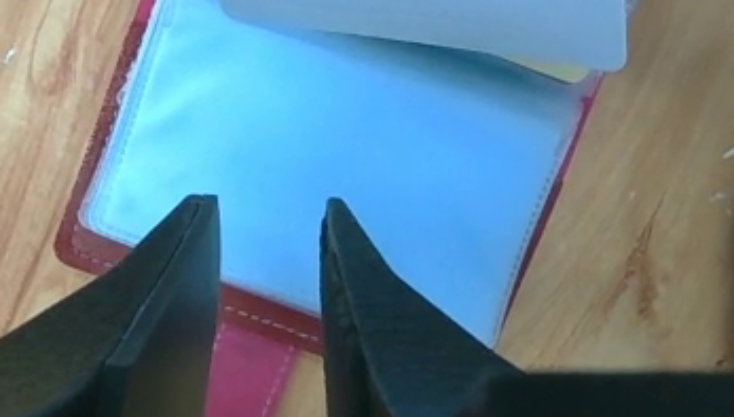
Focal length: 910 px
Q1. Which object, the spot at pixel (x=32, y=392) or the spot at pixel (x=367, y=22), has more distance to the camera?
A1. spot at pixel (x=367, y=22)

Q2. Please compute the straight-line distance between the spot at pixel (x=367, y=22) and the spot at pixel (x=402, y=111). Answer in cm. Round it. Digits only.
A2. 3

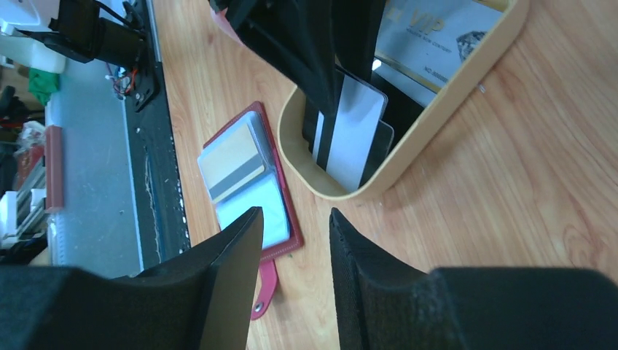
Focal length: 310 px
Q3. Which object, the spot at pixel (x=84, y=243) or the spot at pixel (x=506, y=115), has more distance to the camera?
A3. spot at pixel (x=84, y=243)

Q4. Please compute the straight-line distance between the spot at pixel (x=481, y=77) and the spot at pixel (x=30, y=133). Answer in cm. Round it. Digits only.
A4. 403

